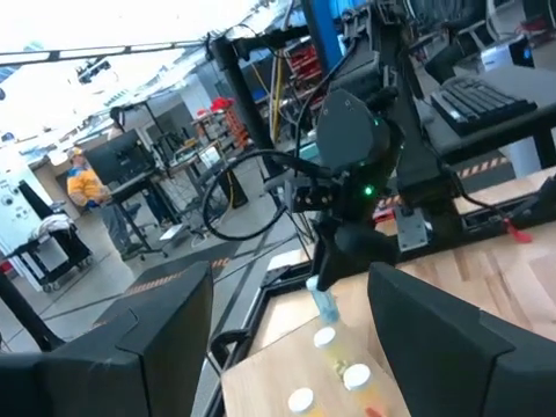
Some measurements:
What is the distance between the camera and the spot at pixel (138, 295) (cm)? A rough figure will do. around 357 cm
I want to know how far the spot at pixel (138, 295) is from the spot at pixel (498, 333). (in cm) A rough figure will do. around 386 cm
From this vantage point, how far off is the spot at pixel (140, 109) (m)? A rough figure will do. around 5.12 m
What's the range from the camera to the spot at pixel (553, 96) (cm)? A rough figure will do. around 83 cm
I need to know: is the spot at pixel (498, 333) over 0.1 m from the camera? no
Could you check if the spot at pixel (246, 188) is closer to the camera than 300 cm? no
